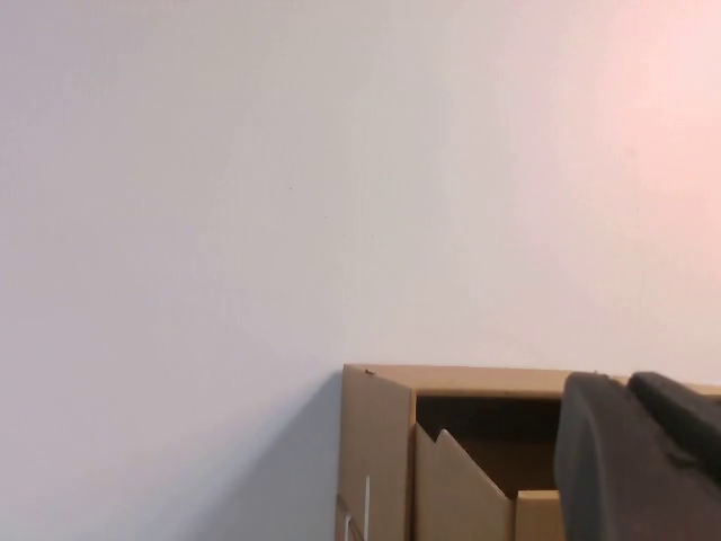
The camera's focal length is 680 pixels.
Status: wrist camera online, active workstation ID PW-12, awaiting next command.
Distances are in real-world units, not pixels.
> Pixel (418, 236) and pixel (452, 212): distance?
Roughly 2.7 cm.
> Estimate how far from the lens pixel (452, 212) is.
It's roughly 43.1 cm from the lens.
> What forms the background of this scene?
A plain, pale wall
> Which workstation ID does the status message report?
PW-12
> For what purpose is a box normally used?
A box is normally used to store or carry items.
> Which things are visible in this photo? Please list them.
A wall, a tan box-like object, and a dark grey object
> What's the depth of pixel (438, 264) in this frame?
42.7 cm from the camera.
